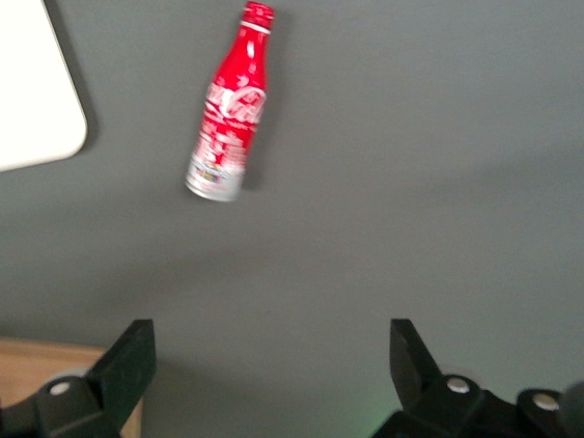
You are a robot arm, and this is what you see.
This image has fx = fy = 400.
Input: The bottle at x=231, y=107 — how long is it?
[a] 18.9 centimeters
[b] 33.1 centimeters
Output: a
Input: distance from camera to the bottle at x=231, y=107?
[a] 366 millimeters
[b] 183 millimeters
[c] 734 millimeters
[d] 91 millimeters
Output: a
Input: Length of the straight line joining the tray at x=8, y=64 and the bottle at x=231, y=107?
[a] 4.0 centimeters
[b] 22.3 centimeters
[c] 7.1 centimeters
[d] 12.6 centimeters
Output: b
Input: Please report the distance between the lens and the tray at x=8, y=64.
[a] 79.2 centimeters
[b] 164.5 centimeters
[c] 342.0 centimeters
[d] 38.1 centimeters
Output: d
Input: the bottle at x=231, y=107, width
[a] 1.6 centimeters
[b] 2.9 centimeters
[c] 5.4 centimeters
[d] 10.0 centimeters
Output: c
